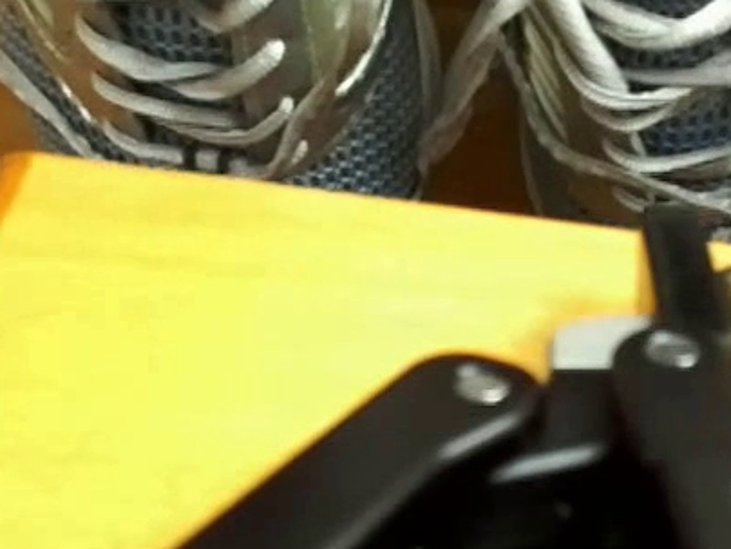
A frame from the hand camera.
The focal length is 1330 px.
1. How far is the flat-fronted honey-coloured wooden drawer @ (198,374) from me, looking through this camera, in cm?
16.3 cm
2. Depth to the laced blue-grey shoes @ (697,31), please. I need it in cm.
23.1 cm
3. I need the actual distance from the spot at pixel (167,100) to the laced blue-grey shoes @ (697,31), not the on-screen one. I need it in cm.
11.0 cm
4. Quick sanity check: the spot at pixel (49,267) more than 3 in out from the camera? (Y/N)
Y
